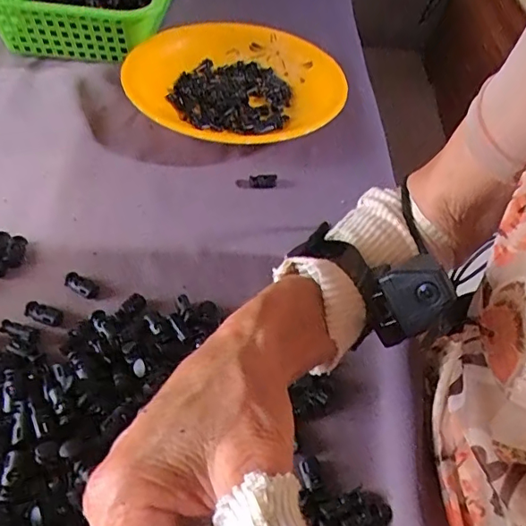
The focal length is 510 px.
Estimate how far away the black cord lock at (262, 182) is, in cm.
50.3
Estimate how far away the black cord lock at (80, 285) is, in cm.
40.1
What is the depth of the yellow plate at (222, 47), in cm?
59.9
